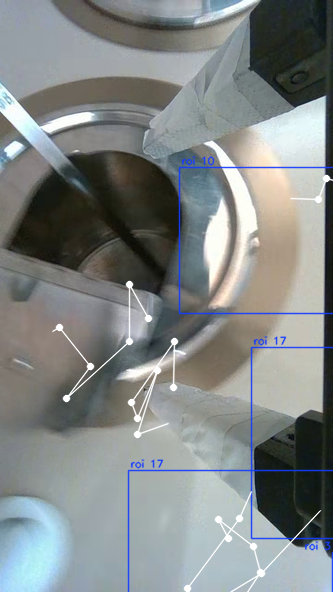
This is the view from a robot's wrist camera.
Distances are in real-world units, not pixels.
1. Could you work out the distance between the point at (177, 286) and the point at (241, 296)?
About 5.0 centimetres apart.
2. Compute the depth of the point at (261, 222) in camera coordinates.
That's 24.4 centimetres.
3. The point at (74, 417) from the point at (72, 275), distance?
Estimated: 10.7 centimetres.
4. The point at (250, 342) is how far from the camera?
The point at (250, 342) sits about 22.3 centimetres away.
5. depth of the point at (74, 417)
I'd estimate 21.4 centimetres.
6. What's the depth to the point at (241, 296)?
That's 23.1 centimetres.
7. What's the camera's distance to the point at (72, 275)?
24.1 centimetres.
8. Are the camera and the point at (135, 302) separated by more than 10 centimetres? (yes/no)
Yes
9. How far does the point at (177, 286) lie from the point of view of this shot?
It's 23.8 centimetres away.
